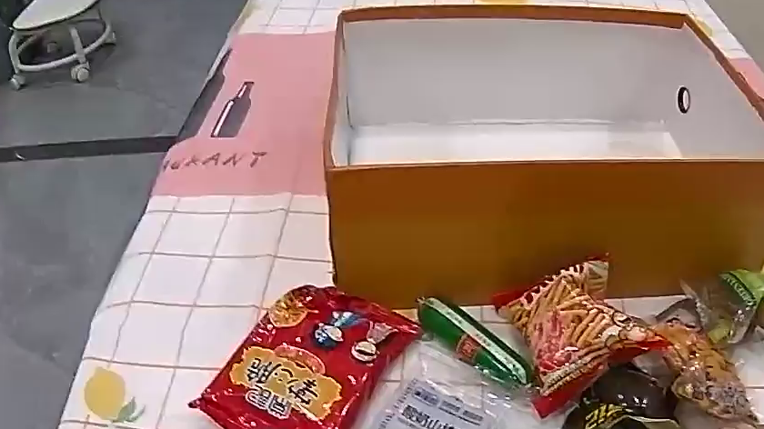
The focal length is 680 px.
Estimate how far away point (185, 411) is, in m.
0.381
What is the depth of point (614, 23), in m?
0.518
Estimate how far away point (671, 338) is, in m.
0.382
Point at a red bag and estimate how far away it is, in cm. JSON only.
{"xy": [297, 379], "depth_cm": 37.2}
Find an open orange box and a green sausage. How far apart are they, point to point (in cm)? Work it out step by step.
Open orange box: pixel (560, 229), depth: about 39.8 cm
Green sausage: pixel (475, 343), depth: about 39.5 cm
Gap in the image plane: about 8.4 cm
Depth gap = 39.8 - 39.5 = 0.3 cm
Total distance = sqrt(gap in the image plane^2 + depth gap^2) = sqrt(8.4^2 + 0.3^2) = 8.4 cm
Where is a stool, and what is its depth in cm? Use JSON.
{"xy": [60, 4], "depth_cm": 139.4}
